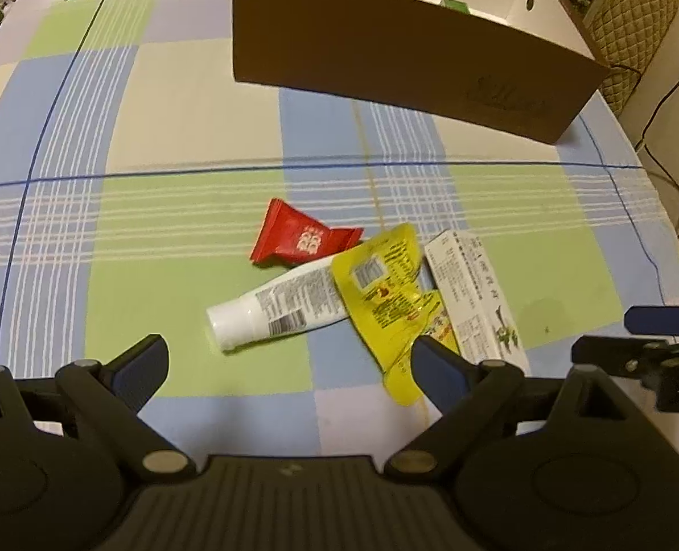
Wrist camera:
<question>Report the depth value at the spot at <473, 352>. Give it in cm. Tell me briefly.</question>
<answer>From the lens, the spot at <473, 352> is about 26.5cm away.</answer>
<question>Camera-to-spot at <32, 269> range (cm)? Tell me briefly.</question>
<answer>The depth of the spot at <32, 269> is 25.3cm.</answer>
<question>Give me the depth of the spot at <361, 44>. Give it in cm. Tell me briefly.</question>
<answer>From the lens, the spot at <361, 44> is about 31.3cm away.</answer>
